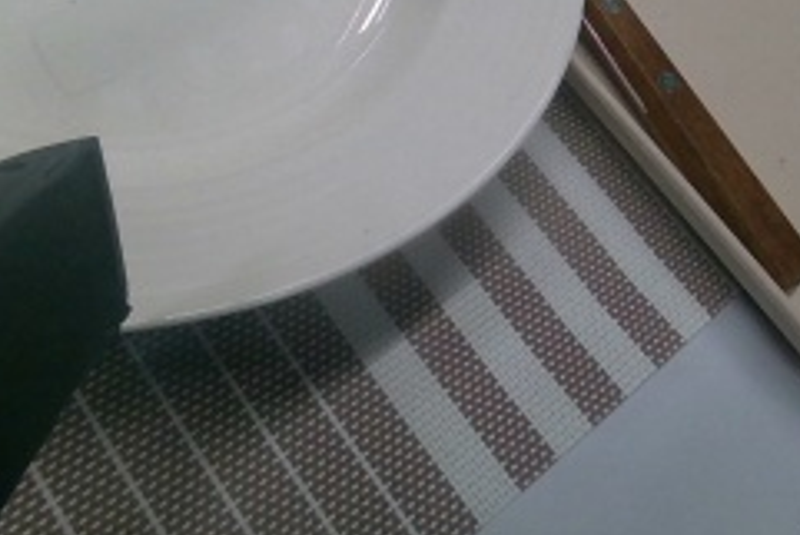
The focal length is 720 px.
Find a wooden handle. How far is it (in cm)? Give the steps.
Location: (692, 137)
Opposite edges: (665, 151), (710, 117)
Span in the image = √((710 - 665)² + (151 - 117)²) = 56 px
Actual span ≈ 1.5 cm
Depth = focal length × actual span / span in the image = 720 × 1.5 / 56 = 19.3 cm
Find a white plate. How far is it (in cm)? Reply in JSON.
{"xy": [277, 4], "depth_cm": 18.0}
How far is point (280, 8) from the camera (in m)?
0.18
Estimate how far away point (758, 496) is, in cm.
16.6
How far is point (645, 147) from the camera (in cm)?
18.8
